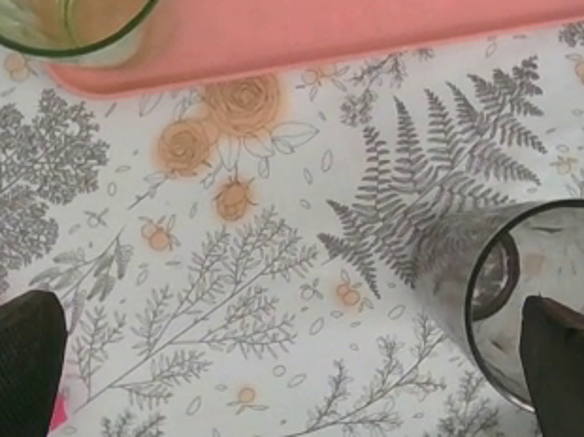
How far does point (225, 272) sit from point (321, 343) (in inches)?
2.62

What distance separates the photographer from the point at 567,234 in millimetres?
322

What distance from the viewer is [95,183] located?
39.5 centimetres

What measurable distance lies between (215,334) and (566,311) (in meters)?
0.29

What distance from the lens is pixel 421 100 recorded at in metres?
0.41

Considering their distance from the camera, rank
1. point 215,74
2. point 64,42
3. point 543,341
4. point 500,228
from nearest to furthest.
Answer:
point 543,341 < point 500,228 < point 64,42 < point 215,74

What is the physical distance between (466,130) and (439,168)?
2.6cm

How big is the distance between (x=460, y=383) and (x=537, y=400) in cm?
29.2

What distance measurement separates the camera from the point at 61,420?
391mm

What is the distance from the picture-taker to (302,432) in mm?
412

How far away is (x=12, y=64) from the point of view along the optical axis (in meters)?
0.39

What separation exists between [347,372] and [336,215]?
0.09 m

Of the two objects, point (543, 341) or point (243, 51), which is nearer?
point (543, 341)

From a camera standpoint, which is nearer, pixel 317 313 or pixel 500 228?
pixel 500 228

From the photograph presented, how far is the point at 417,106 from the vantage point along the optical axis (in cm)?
40.8

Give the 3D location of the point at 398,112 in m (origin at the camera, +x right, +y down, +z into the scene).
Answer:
(0.059, -0.059, 0.407)

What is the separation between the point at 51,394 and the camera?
5.55 inches

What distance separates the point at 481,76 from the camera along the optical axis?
1.344 feet

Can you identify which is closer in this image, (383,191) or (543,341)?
(543,341)

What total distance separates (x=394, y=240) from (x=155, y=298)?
0.14m

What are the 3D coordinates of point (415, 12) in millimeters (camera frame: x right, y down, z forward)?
(67, -112, 401)

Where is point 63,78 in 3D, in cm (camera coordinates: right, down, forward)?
(-11.9, -7.3, 38.3)

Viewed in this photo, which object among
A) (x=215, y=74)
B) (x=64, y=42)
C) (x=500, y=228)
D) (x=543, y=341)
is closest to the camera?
(x=543, y=341)
